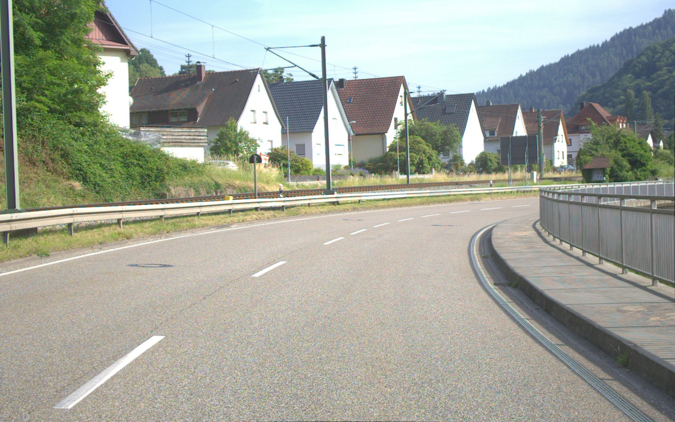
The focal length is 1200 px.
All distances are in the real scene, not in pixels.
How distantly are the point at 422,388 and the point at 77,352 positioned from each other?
3296mm

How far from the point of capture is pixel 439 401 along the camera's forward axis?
27.9 ft

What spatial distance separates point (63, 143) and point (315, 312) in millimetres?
36727

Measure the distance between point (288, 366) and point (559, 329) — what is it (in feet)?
13.4

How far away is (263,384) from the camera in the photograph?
9154 mm

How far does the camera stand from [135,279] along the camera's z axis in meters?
18.5

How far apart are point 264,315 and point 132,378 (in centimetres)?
467

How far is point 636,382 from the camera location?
31.6 ft

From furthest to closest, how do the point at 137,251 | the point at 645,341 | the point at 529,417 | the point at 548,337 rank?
the point at 137,251 → the point at 548,337 → the point at 645,341 → the point at 529,417

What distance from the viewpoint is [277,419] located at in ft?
25.7

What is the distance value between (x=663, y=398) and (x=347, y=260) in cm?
1522

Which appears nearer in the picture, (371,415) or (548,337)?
(371,415)

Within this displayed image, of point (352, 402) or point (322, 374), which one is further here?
point (322, 374)

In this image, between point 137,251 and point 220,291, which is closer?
point 220,291

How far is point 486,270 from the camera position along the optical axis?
22003 millimetres

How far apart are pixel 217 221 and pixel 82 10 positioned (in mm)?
18411

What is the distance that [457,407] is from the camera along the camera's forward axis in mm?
8303

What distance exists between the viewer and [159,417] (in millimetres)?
7854

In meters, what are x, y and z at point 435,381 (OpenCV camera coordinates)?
(0.79, 1.37, 9.49)

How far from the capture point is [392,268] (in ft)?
72.2

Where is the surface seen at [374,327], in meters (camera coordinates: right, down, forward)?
(0.43, 1.30, 13.03)

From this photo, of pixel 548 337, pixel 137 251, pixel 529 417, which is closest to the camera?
pixel 529 417

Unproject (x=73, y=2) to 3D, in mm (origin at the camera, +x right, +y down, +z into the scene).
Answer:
(-11203, -8696, 51609)
